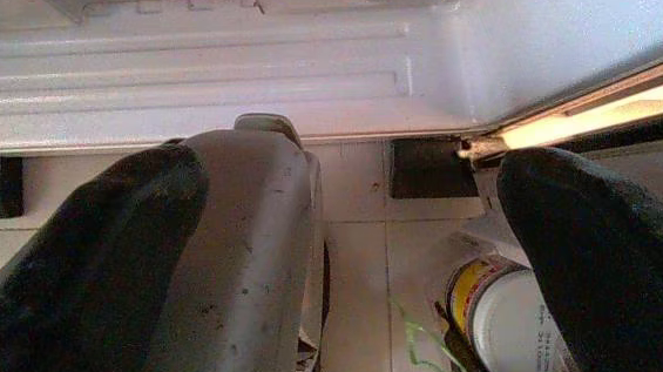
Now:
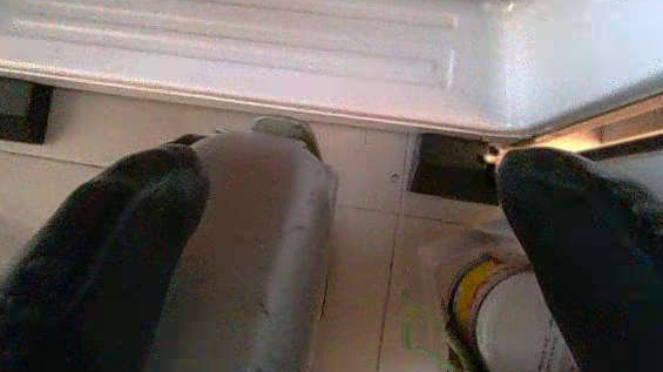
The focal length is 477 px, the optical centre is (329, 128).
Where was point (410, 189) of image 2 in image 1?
[391, 195]
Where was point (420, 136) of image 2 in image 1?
[392, 143]
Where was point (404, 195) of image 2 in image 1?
[387, 202]
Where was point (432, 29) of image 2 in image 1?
[384, 42]
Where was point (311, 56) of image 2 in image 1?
[271, 88]
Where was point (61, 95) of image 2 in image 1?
[31, 164]
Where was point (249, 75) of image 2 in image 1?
[214, 117]
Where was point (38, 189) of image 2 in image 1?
hidden
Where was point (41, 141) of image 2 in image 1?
[20, 213]
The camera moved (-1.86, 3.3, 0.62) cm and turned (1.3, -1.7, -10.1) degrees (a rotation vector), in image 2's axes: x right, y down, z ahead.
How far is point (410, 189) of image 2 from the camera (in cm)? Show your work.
Same point in image 1: (391, 195)
Lens distortion: small
Without the rotation = (391, 195) rotated by (-1.3, 1.7, 10.1) degrees = (392, 217)
Disparity in y = 217 - 189 = 28 px
Pixels from centre = 217 - 128 = 89 px
Depth = (focal length * move down - pixels from centre * move ahead) / disparity = (477 * 3.3 - 89 * 0.62) / 28 = (1574.1 - 55.18) / 28 = 1518.92 / 28 = 54.2 cm
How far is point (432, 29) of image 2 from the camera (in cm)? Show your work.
Same point in image 1: (384, 42)
Lens distortion: small
Without the rotation = (384, 42) rotated by (-1.3, 1.7, 10.1) degrees = (411, 65)
Disparity in y = 65 - 29 = 36 px
Pixels from centre = 65 - 128 = -63 px
Depth = (focal length * move down - pixels from centre * move ahead) / disparity = (477 * 3.3 - (-63) * 0.62) / 36 = (1574.1 - (-39.06)) / 36 = 1613.16 / 36 = 44.8 cm
